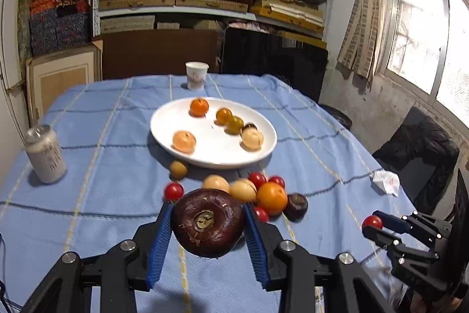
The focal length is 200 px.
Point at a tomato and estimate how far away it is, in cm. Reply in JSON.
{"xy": [174, 191], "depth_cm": 27.4}
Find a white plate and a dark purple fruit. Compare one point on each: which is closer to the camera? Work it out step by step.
White plate: pixel (218, 149), depth ≈ 38.2 cm
Dark purple fruit: pixel (207, 217), depth ≈ 10.5 cm
Comparison: 10.5 < 38.2
Closer to the camera: dark purple fruit
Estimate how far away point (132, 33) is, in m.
1.122
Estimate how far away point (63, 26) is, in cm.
95.8
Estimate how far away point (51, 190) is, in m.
0.262
